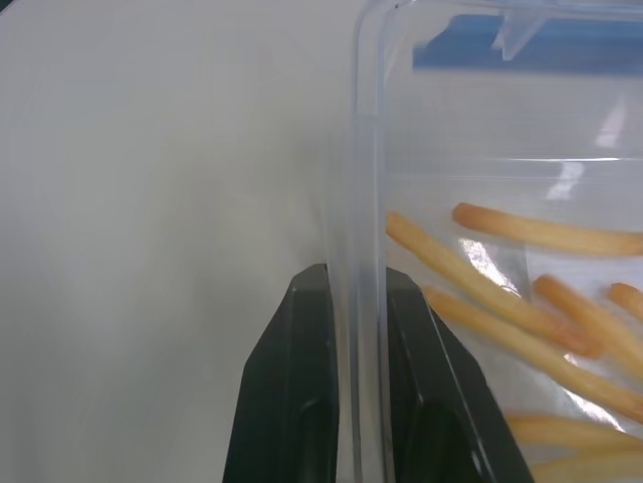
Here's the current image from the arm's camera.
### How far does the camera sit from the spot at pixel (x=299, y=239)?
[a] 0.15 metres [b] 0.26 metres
[a] 0.15 metres

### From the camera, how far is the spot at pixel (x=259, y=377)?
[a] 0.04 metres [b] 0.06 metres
[b] 0.06 metres

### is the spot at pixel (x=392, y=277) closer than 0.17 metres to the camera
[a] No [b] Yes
[b] Yes

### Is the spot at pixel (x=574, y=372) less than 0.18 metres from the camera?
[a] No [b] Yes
[b] Yes

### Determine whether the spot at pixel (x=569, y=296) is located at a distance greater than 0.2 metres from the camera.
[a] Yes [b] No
[b] No

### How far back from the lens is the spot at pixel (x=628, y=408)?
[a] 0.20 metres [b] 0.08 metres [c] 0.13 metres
[c] 0.13 metres

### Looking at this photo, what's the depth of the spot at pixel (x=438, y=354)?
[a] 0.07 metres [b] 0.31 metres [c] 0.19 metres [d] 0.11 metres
[a] 0.07 metres

